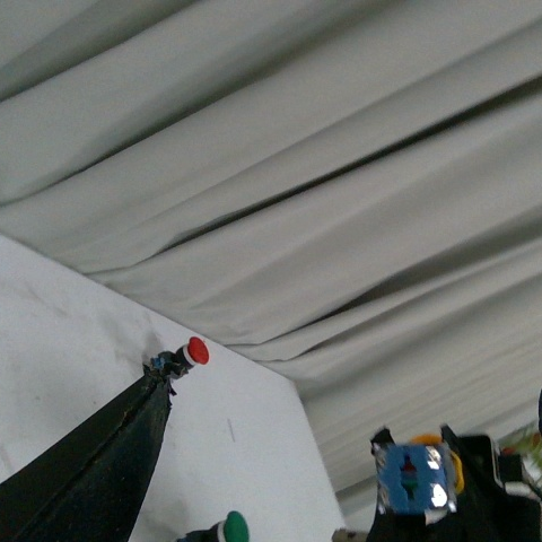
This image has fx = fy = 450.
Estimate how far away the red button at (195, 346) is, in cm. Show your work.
True size ≈ 3.7 cm
Endpoints: (191, 337), (204, 363)
Size in the image = √((204 − 191)² + (363 − 337)²) = 29 px
Distance from the camera = focal length × true size ÷ size in the image = 450 × 3.7 ÷ 29 = 57.4 cm
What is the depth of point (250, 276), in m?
0.63
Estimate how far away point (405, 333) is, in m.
1.00
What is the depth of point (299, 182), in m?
0.48
